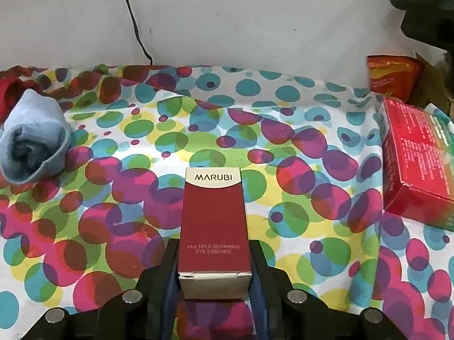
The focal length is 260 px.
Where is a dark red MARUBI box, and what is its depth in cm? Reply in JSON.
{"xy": [215, 223], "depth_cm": 10.8}
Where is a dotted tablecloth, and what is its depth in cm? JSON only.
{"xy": [2, 274], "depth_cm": 11.7}
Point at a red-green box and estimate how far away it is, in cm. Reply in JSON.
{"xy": [420, 173], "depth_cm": 13.0}
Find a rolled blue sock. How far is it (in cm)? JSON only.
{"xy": [34, 143], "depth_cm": 14.4}
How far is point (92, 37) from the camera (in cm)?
23.2
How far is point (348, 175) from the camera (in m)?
0.167
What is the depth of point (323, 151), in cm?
18.0
